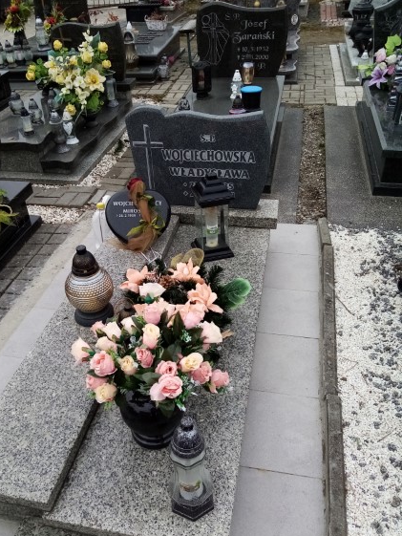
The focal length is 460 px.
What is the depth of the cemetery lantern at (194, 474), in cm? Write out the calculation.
Edges: (189, 416), (193, 520)
True size ≈ 24.5 cm
Size in the image = sqrt((193 - 189)^2 + (520 - 416)^2) = 104 px
Distance from the camera = focal length * true size / size in the image = 460 * 24.5 / 104 = 108.4 cm
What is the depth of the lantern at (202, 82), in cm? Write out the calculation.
Edges: (201, 61), (202, 98)
True size ≈ 28.5 cm
Size in the image = sqrt((202 - 201)^2 + (98 - 61)^2) = 37 px
Distance from the camera = focal length * true size / size in the image = 460 * 28.5 / 37 = 354.3 cm
